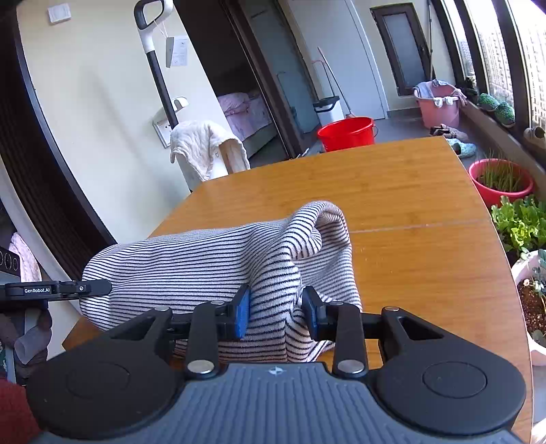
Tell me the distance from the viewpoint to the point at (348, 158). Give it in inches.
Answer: 17.4
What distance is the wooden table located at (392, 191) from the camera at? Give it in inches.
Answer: 12.1
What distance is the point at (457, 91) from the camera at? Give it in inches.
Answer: 55.3
